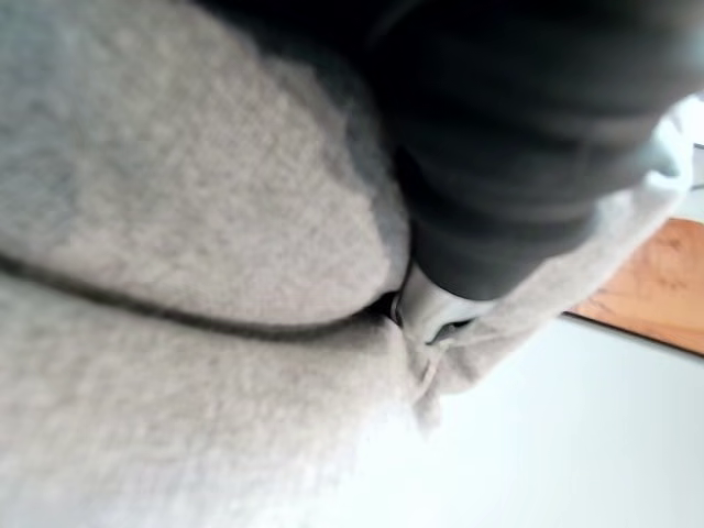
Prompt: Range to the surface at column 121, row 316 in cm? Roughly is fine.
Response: Around 6 centimetres.

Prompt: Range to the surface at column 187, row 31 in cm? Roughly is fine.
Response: Around 5 centimetres.

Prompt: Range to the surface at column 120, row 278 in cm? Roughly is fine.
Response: Around 6 centimetres.

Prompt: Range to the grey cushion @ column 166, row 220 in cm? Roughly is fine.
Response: Around 6 centimetres.

